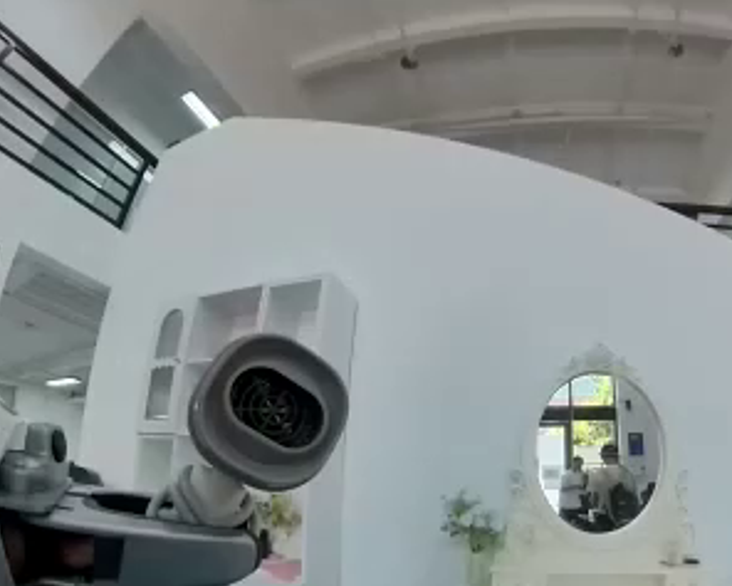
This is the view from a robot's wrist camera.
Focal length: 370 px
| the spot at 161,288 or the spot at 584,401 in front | The spot at 584,401 |
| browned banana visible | 0 |
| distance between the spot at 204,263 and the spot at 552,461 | 2.12 meters |
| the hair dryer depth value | 0.16 meters |
